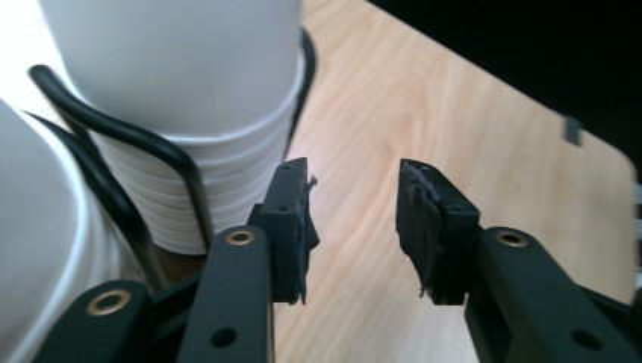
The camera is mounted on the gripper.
Q: please estimate depth for point <415, 283>
A: 23.8 centimetres
Q: how far away is point <244, 103> from the camera in this shot
A: 10.6 centimetres
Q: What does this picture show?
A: An open black gripper is above a light wooden table, with stacks of white cups or tubs in a black wire holder on the left.
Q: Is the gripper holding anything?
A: No, its jaws are open with nothing between them.
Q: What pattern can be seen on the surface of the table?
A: Light wood grain
